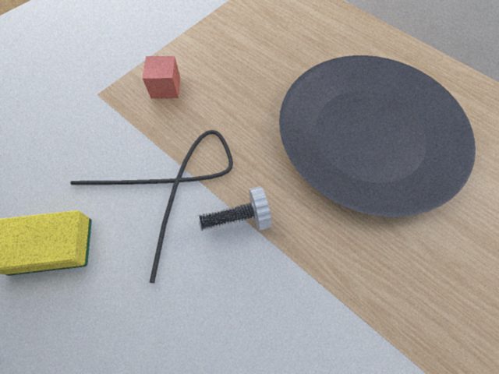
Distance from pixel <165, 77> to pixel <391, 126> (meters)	0.310
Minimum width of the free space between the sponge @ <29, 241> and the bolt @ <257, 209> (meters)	0.127
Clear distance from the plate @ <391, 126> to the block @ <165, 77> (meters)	0.147
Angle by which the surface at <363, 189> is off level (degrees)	19
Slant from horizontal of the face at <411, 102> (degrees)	18
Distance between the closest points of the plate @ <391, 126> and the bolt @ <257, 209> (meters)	0.052
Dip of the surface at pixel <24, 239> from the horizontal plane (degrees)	0
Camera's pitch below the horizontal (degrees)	65
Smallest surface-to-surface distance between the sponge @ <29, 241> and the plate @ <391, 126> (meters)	0.245
